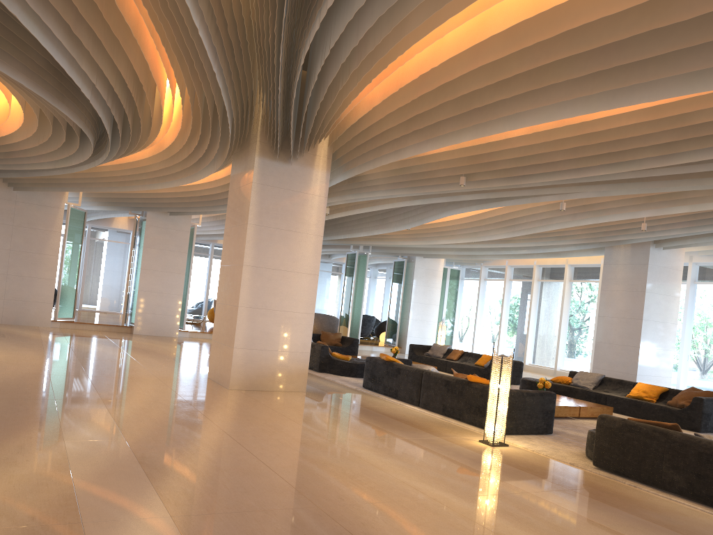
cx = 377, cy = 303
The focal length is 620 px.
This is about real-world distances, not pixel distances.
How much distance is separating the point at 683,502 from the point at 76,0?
6.90 m

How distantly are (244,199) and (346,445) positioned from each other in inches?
186

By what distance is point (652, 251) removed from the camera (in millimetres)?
13877

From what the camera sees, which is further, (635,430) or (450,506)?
(635,430)

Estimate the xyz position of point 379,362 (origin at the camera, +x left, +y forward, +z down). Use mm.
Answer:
(-21, 10599, 1019)

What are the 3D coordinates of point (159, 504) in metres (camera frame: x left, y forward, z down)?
(1.42, 4.02, 1.31)

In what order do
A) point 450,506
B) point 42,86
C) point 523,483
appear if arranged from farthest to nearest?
point 42,86 > point 523,483 > point 450,506

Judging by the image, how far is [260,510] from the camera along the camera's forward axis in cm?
412

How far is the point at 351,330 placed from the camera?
21912mm

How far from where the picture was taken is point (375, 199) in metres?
12.7

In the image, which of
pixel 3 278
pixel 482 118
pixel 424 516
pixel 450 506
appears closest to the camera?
pixel 424 516

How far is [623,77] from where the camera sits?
539 cm

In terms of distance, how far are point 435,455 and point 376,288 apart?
77.6ft

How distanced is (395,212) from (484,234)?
2398 millimetres

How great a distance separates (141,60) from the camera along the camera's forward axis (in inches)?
287

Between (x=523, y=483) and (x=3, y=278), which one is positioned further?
(x=3, y=278)

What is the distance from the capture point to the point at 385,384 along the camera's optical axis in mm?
10331

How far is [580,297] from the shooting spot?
18856 mm

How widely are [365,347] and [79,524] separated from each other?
18152 mm

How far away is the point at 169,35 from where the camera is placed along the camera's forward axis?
610 cm

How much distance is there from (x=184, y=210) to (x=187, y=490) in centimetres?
1336

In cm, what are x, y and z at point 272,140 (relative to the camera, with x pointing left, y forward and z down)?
(160, 939, -248)

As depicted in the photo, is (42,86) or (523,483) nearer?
(523,483)
